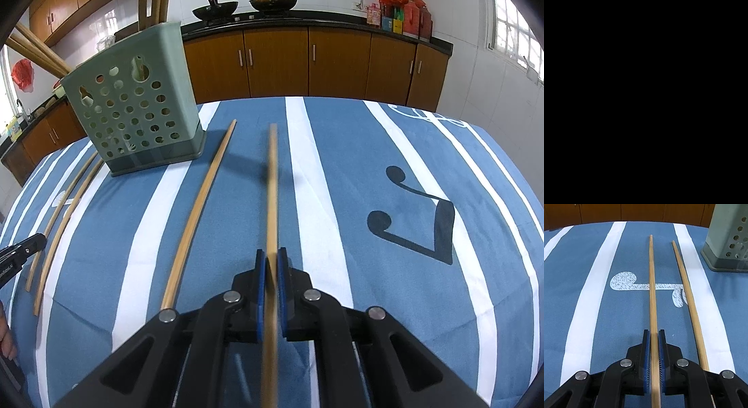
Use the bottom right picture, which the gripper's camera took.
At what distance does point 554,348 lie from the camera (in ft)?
0.390

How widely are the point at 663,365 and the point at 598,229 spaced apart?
0.948 ft

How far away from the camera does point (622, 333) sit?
0.134m

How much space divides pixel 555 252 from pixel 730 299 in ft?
0.955

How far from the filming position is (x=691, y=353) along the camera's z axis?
0.123 metres

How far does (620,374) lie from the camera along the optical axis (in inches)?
2.67

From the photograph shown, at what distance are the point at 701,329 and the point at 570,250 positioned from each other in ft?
0.775

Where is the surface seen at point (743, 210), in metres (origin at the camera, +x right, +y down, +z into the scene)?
(0.112, -0.109, 0.112)

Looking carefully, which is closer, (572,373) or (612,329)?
(572,373)

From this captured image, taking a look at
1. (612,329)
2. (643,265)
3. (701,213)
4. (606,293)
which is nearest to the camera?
(612,329)

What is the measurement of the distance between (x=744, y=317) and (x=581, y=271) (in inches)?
8.71

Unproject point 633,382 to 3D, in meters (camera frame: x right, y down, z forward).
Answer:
(-0.007, 0.038, 0.066)

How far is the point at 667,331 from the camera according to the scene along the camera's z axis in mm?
137

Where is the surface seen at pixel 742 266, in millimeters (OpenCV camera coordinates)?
(154, -62, 190)

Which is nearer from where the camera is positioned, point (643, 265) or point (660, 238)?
point (643, 265)

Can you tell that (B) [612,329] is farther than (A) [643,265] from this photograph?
No

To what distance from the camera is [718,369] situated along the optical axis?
0.113m

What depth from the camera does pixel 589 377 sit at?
0.213 feet

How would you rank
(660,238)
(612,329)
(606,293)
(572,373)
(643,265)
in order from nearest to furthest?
(572,373) → (612,329) → (606,293) → (643,265) → (660,238)

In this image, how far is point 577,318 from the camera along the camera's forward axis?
0.141 m

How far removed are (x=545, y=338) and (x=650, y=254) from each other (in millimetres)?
176

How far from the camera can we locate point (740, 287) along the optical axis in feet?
0.582

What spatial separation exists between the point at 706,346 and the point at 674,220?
1349mm
